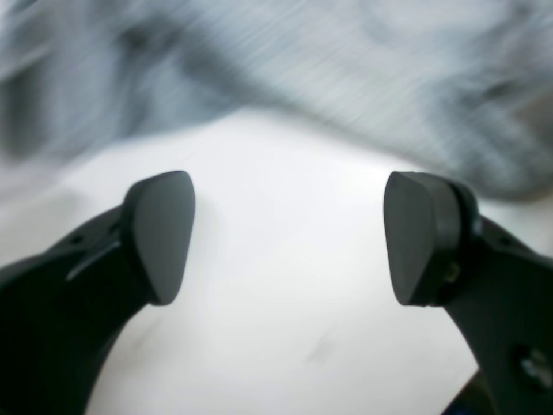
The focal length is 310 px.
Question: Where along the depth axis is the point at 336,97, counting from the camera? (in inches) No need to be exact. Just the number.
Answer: 9

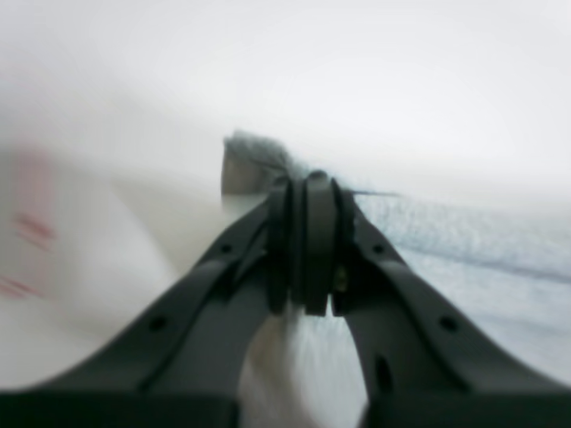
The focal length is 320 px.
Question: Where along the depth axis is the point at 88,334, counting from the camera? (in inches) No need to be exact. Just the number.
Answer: 9

